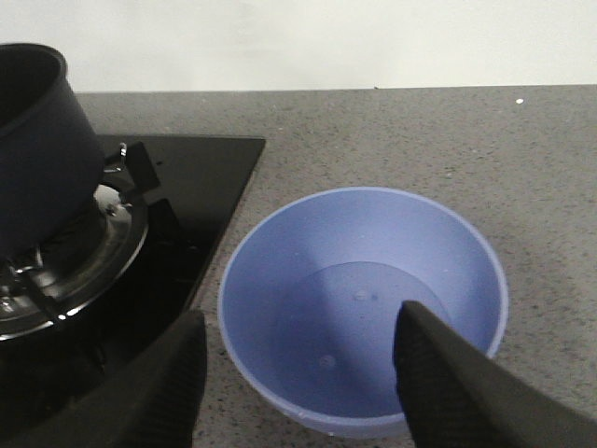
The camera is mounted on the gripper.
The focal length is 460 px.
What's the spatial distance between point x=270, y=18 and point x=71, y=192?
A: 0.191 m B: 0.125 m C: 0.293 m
C
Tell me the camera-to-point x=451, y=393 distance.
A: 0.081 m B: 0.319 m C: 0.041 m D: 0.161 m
A
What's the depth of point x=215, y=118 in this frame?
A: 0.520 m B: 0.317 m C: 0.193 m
A
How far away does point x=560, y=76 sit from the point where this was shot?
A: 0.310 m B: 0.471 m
B
